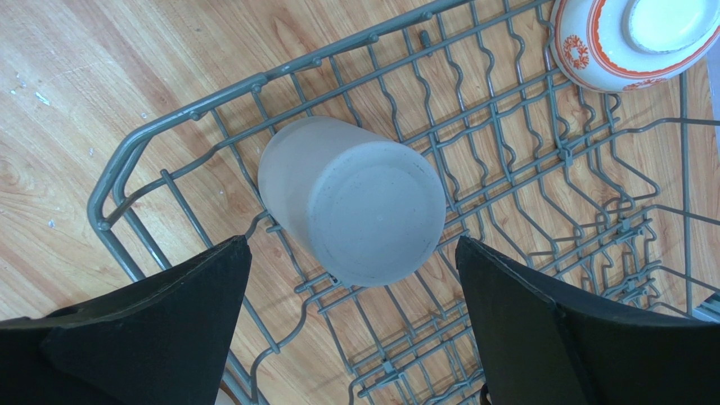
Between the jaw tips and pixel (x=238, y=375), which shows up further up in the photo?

The jaw tips

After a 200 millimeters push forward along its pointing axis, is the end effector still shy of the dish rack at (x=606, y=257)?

No

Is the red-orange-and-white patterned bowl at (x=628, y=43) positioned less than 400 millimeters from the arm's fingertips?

Yes

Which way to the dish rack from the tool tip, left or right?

Right

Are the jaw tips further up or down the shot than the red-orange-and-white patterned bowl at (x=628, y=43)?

Down

